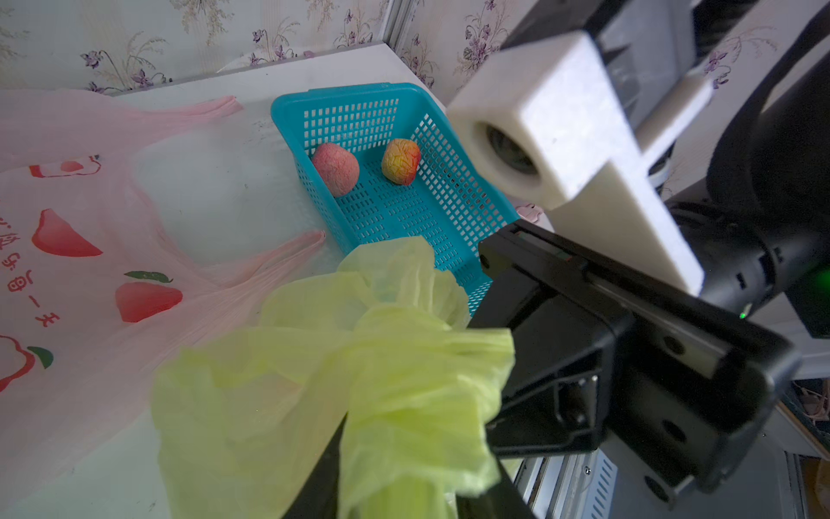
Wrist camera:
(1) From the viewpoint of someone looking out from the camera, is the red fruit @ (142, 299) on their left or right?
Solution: Left
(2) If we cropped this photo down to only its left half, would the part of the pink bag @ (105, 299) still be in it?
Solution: Yes
